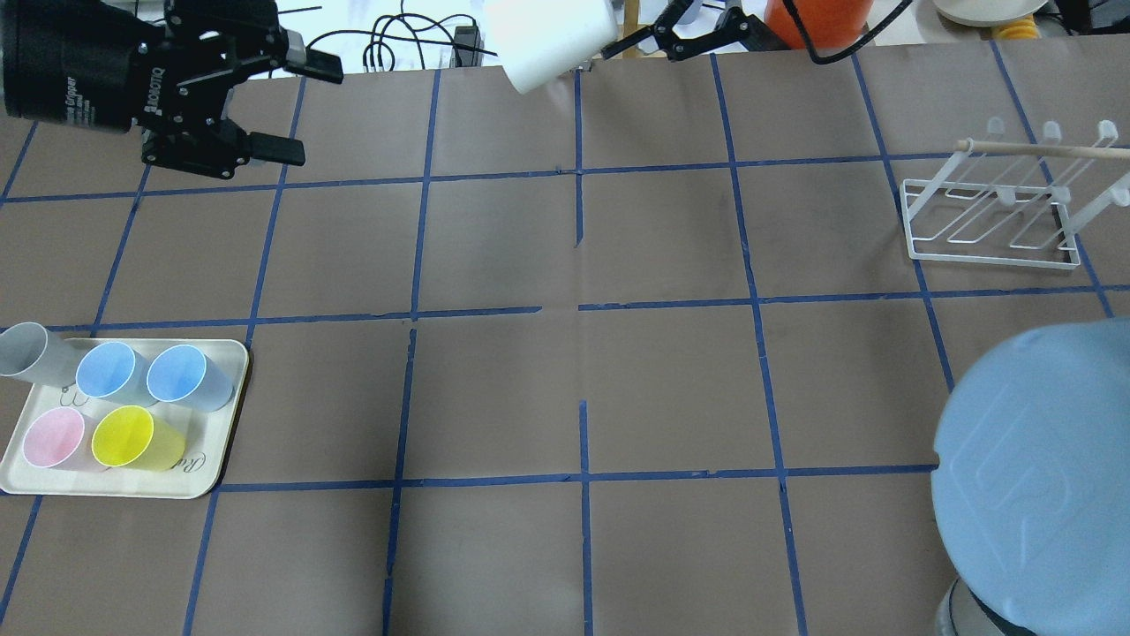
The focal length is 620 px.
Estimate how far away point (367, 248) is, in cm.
94.7
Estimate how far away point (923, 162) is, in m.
0.95
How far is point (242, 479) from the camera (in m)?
0.81
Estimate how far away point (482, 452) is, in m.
0.80
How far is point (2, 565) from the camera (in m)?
0.78
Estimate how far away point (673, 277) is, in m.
0.90
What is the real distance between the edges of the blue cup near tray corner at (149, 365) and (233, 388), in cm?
10.1
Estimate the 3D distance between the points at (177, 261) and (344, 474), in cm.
45.4
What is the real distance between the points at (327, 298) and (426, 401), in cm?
22.9
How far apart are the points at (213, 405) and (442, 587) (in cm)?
39.8
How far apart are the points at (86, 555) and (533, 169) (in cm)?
79.9
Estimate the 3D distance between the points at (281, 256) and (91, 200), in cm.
36.8
